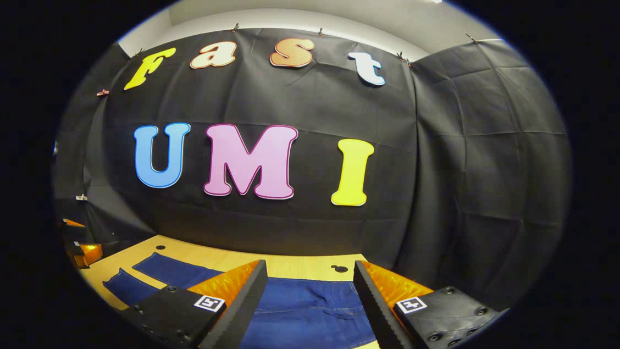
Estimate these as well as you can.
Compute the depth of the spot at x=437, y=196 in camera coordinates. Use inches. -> It's roughly 26.5 in from the lens.
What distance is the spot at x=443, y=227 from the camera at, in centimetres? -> About 61.6 cm.
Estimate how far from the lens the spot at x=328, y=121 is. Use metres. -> About 0.683 m.
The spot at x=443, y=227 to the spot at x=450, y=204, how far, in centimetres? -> Just about 12.6 cm.
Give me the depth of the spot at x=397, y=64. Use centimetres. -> I'd estimate 78.8 cm.
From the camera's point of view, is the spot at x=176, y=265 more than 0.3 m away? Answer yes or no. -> Yes
